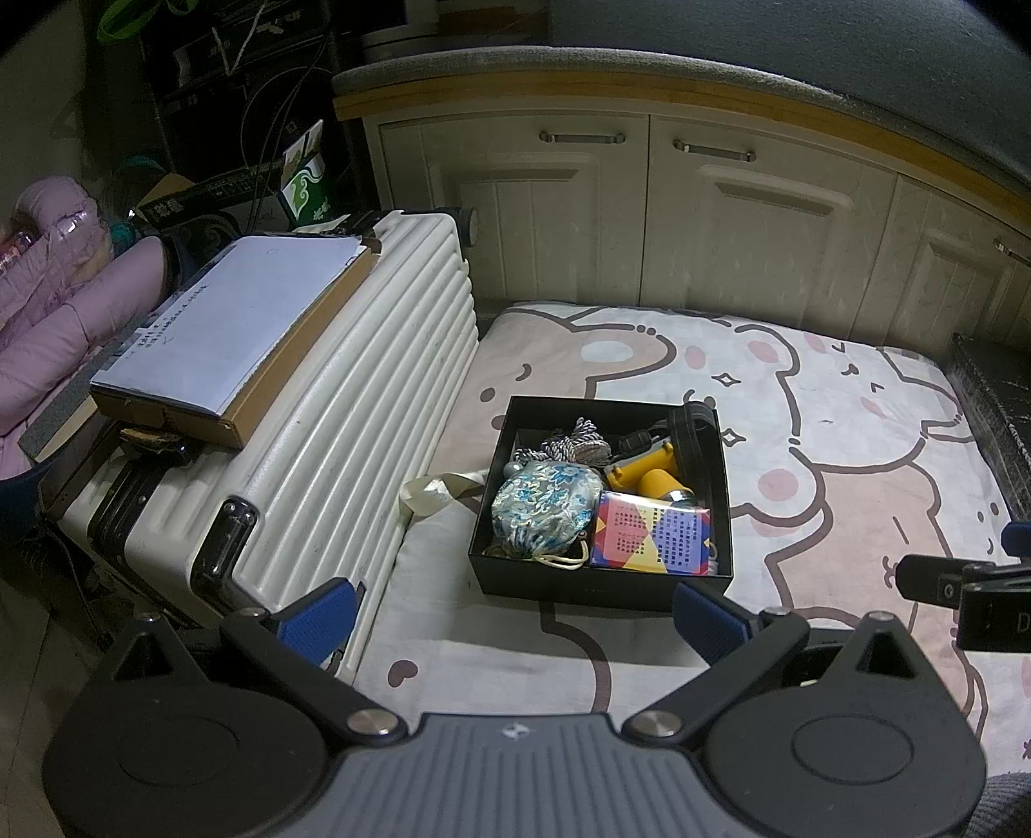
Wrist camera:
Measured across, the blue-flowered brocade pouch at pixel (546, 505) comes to 8 cm.
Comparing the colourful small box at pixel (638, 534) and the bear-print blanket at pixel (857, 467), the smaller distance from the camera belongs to the colourful small box.
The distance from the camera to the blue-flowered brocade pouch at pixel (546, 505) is 36 cm.
